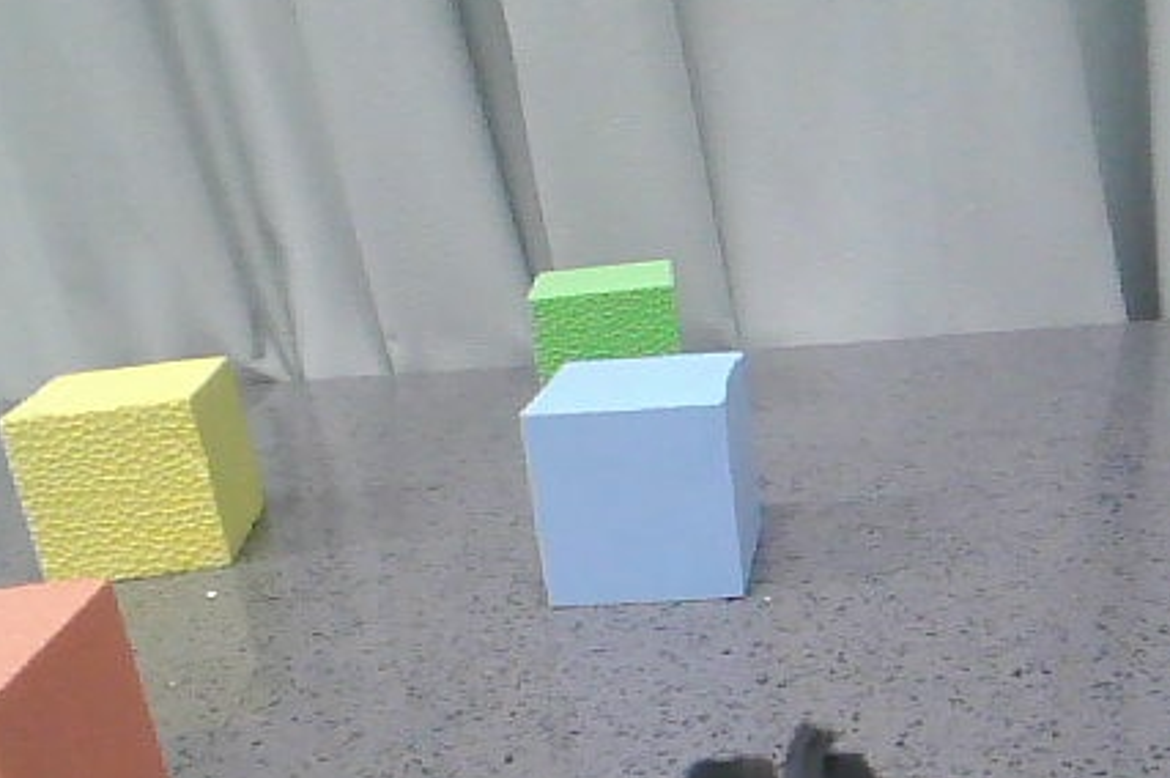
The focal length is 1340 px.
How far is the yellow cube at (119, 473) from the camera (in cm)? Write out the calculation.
True span ≈ 8.0 cm
Edge pixels: (16, 487), (255, 455)
Span in the image = sqrt((255 - 16)^2 + (487 - 455)^2) = 241 px
Distance from the camera = focal length * true span / span in the image = 1340 * 8.0 / 241 = 44.5 cm
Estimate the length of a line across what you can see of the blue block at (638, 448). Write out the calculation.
True span ≈ 7.7 cm
Edge pixels: (632, 360), (651, 600)
Span in the image = sqrt((651 - 632)^2 + (600 - 360)^2) = 241 px
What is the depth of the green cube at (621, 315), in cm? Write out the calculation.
True span ≈ 5.9 cm
Edge pixels: (535, 325), (676, 309)
Span in the image = sqrt((676 - 535)^2 + (325 - 309)^2) = 142 px
Distance from the camera = focal length * true span / span in the image = 1340 * 5.9 / 142 = 55.7 cm
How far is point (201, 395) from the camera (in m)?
0.459
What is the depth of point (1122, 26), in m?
0.649
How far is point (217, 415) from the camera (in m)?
0.473
